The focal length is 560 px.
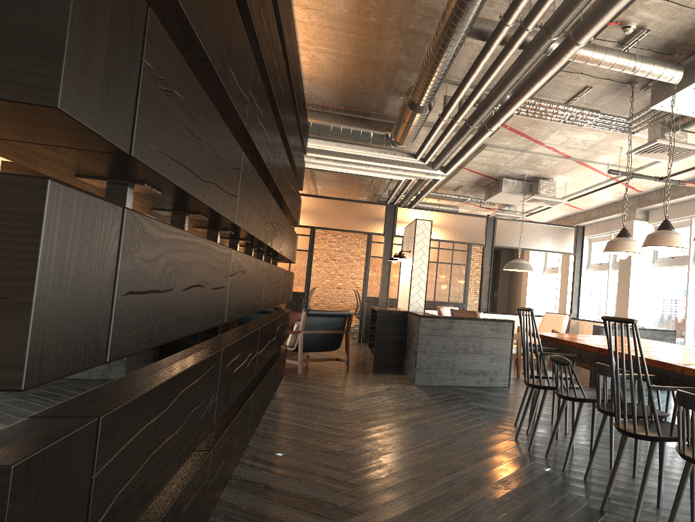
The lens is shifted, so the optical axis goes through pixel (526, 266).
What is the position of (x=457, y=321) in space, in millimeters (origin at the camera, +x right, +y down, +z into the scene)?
(-831, 658, 6836)

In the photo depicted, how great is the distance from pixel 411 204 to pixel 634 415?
27.8 feet

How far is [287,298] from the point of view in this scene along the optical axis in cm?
523

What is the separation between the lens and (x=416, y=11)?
13.4ft

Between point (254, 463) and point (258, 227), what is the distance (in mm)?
1489

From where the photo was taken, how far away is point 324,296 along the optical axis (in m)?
14.8

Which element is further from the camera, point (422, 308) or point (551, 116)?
point (422, 308)

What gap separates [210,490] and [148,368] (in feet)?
3.27

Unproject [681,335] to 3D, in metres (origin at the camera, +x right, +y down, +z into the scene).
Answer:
(2.56, 1.13, 9.33)

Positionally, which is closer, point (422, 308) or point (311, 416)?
point (311, 416)

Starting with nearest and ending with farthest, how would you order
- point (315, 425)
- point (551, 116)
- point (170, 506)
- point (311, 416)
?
point (170, 506)
point (315, 425)
point (311, 416)
point (551, 116)

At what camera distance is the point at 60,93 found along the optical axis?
2.56 ft

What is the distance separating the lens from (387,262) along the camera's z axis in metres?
10.7

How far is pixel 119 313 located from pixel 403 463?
2.77 metres

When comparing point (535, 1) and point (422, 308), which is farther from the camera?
point (422, 308)

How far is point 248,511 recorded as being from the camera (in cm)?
266

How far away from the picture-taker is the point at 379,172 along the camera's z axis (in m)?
7.81

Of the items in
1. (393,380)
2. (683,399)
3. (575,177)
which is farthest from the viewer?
(575,177)

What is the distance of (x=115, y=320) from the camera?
105 cm

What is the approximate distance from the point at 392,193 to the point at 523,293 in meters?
6.74

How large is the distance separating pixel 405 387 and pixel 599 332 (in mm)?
2609

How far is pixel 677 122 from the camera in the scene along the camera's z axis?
18.3 ft

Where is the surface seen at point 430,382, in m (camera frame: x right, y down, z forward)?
(-1.13, 1.37, 6.71)
